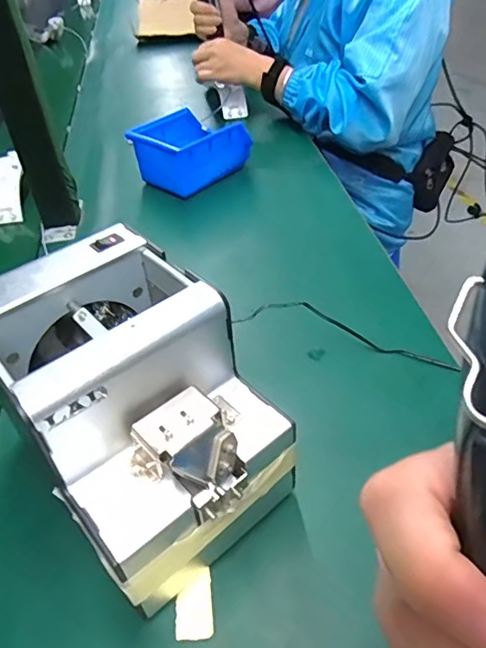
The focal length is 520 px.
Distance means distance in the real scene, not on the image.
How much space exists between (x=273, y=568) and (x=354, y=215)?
0.422m

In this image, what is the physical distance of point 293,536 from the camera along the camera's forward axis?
337 millimetres

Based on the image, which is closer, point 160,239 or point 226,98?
point 160,239

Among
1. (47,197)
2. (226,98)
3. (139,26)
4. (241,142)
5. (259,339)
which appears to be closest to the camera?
(259,339)

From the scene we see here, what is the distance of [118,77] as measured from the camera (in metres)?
1.184

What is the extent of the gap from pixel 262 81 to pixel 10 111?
41.2 cm

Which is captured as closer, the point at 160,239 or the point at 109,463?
the point at 109,463

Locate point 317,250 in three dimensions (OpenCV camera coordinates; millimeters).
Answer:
(86, -85, 596)

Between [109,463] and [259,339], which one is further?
[259,339]

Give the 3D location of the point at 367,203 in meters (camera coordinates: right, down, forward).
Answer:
(0.232, -0.225, 0.966)

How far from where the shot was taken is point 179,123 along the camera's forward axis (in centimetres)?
72.7

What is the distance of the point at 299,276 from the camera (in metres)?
0.584

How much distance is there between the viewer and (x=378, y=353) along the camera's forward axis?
452mm

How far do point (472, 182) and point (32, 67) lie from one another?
2.043 metres

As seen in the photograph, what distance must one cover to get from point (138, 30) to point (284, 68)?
71.3 cm

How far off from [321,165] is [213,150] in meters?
0.164

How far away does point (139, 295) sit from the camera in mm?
365

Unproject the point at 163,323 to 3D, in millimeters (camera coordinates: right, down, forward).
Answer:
(-44, 0, 286)

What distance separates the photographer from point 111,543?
0.857 ft

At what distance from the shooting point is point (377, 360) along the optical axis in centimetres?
45.1

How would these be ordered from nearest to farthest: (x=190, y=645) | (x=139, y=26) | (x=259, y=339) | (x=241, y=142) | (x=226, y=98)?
(x=190, y=645), (x=259, y=339), (x=241, y=142), (x=226, y=98), (x=139, y=26)

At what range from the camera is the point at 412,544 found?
128 millimetres

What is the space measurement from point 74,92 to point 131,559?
108.5 cm
